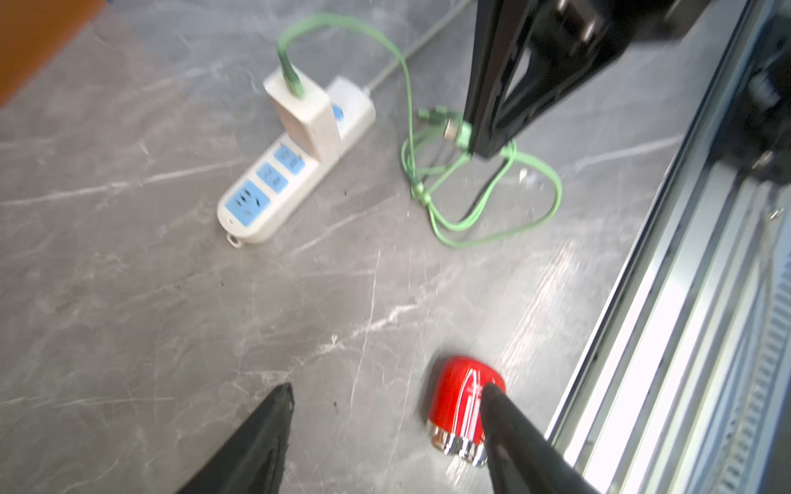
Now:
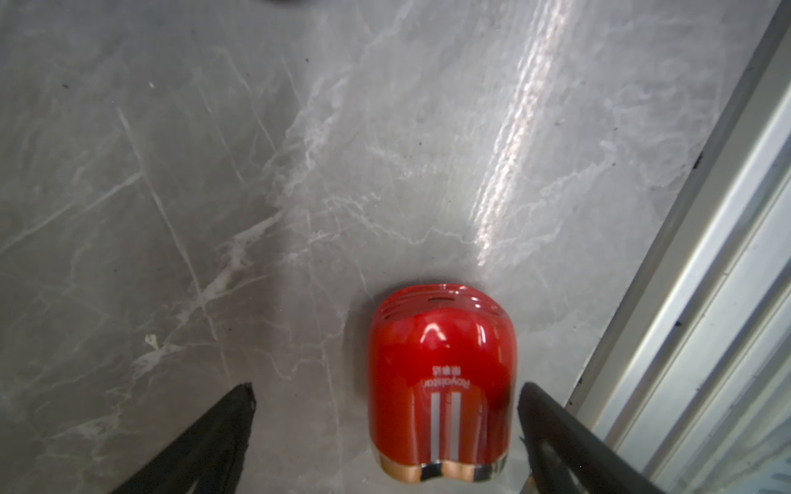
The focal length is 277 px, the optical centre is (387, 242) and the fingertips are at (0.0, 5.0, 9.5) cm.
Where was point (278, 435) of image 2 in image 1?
[363, 423]
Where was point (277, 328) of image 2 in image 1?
[393, 355]
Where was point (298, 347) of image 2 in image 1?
[398, 370]
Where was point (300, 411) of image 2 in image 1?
[382, 411]
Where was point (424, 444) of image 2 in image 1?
[459, 422]
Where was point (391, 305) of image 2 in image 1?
[453, 360]
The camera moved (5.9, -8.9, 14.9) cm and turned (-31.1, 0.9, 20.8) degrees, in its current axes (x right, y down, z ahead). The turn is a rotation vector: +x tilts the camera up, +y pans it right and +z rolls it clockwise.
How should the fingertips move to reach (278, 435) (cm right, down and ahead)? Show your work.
Same point in image 1: (363, 423)
Lens distortion: small
Corrected for the turn = (363, 423) rotated by (31.1, -0.9, -20.8) degrees = (393, 253)
Shift in y = 253 − 435 = -182 px
Pixels from centre = 253 − 242 = 11 px
Depth = (focal length × move down − pixels from centre × move ahead) / shift = (277 × (-8.9) − 11 × 14.9) / (-182) = (-2465.3 − 163.9) / (-182) = -2629.2 / (-182) = 14.4 cm
Right of the camera ≈ -5.7 cm
Down from the camera ≈ 9.4 cm
Offset = (right, down, depth) − fingertips = (-5.7, 9.4, 14.4) − (0.0, 5.0, 9.5) = (-5.7, 4.4, 4.9) cm
Is that point where the fingertips would close? no
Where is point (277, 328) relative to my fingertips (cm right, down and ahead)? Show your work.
Same point in image 1: (393, 355)
Lens distortion: small
Corrected for the turn = (393, 355) rotated by (31.1, -0.9, -20.8) degrees = (399, 194)
Shift in y = 194 − 328 = -134 px
Pixels from centre = 194 − 242 = -48 px
Depth = (focal length × move down − pixels from centre × move ahead) / shift = (277 × (-8.9) − (-48) × 14.9) / (-134) = (-2465.3 − (-715.2)) / (-134) = -1750.1 / (-134) = 13.1 cm
Right of the camera ≈ -5.2 cm
Down from the camera ≈ 3.8 cm
Offset = (right, down, depth) − fingertips = (-5.2, 3.8, 13.1) − (0.0, 5.0, 9.5) = (-5.2, -1.2, 3.6) cm
Is that point where the fingertips would close? no
